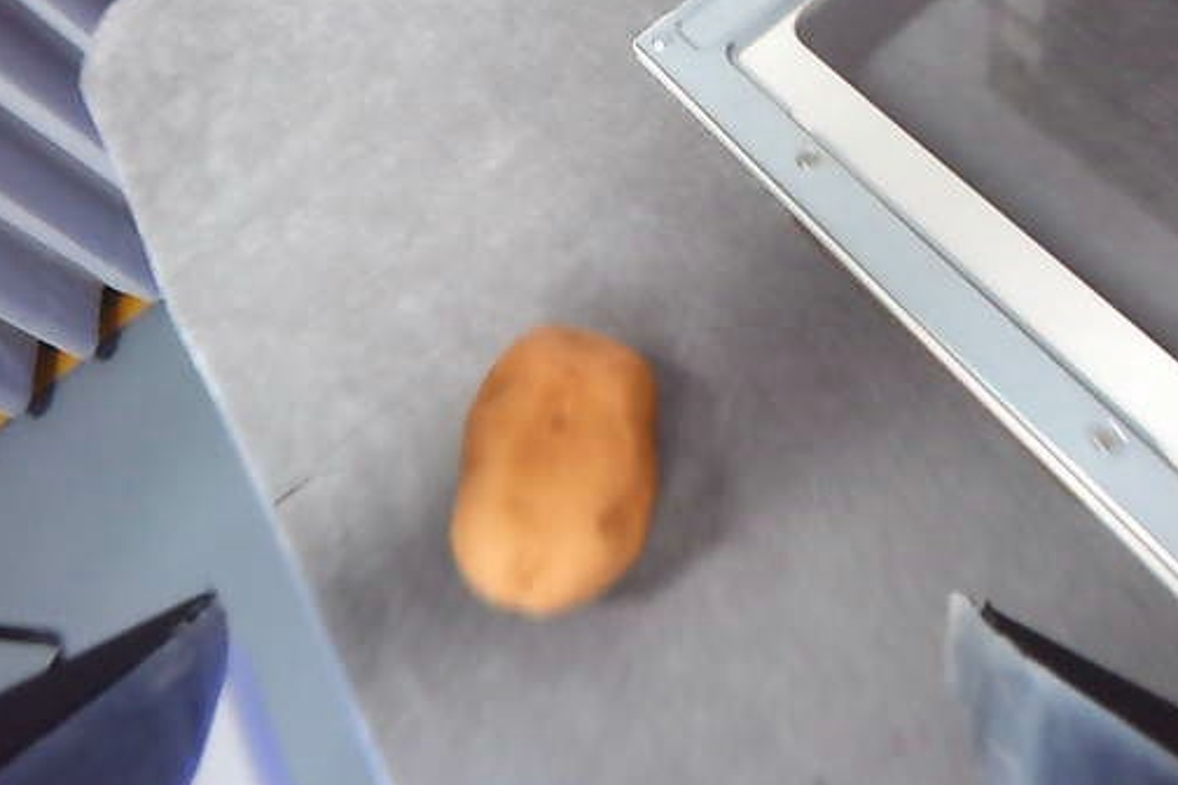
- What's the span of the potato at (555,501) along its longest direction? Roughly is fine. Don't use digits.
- Nine centimetres.
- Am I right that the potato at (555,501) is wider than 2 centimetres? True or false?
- True.
